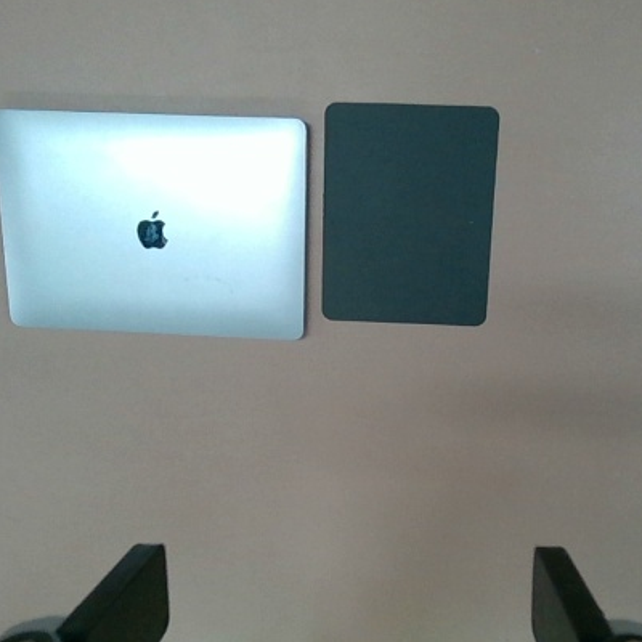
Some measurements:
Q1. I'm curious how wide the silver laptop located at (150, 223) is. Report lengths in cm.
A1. 21.1 cm

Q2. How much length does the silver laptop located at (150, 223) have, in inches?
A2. 11.9 in

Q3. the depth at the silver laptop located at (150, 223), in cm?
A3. 60.7 cm

